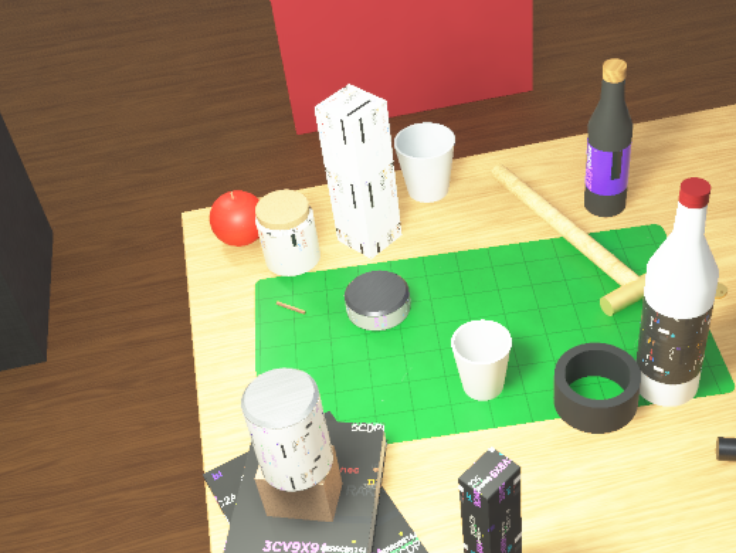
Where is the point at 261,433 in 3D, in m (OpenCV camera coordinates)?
(-0.099, 0.146, 0.945)

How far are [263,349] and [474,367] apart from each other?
30.0cm

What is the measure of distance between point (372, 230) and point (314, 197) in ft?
0.572

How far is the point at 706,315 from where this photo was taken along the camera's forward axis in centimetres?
107.4

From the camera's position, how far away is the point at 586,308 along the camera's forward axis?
1297 millimetres

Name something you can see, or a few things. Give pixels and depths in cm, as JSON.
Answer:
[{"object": "can", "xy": [377, 301], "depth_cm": 130.0}, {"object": "box", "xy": [359, 169], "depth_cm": 130.5}, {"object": "bottle", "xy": [678, 304], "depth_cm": 105.2}, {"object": "hammer", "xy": [579, 241], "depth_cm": 136.0}]

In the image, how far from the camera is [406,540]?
3.505ft

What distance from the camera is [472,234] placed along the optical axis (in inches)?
56.13

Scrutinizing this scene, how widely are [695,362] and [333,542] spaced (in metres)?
0.451

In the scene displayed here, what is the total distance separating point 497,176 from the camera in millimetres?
1486

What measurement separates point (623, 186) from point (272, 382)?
65.4 cm

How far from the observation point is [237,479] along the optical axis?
3.779ft

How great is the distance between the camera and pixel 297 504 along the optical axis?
1046 mm

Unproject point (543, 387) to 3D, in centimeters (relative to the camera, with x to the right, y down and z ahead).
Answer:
(21.3, 13.5, 121.0)

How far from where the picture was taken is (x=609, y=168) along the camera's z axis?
4.466ft
